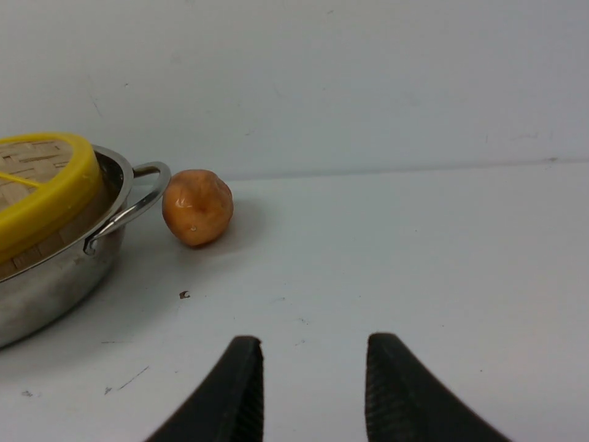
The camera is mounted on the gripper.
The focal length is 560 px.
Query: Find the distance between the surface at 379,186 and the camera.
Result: 54.3 centimetres.
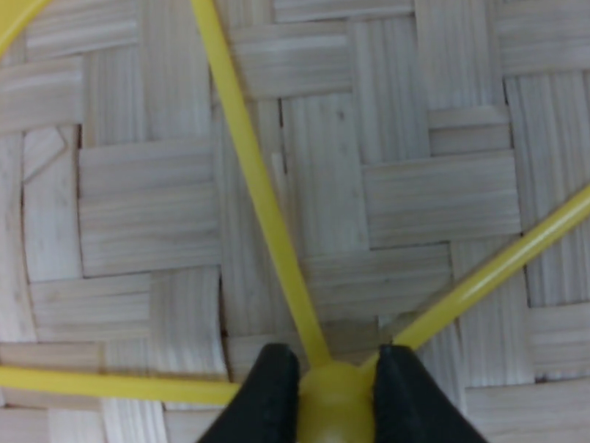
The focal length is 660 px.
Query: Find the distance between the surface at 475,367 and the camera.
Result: 10.9 centimetres.
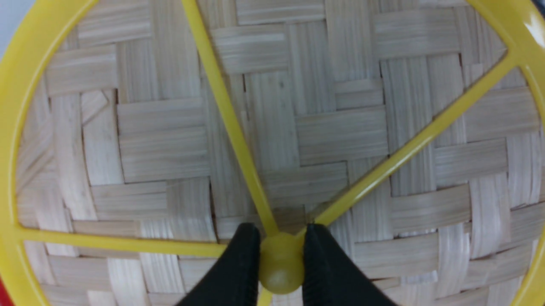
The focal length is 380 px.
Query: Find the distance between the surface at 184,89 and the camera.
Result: 12.1 centimetres.
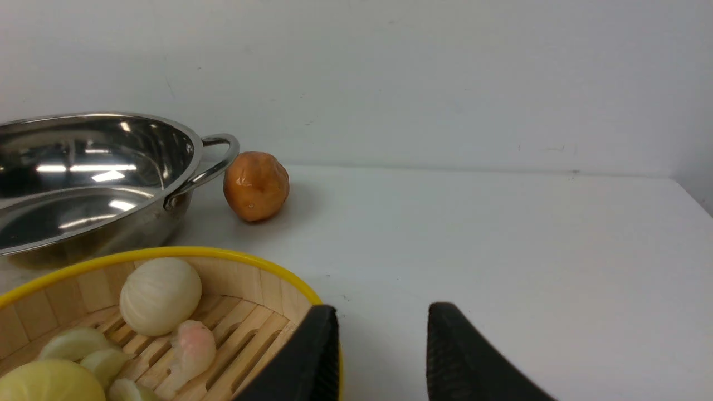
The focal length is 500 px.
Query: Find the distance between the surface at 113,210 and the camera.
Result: 49.5 centimetres.
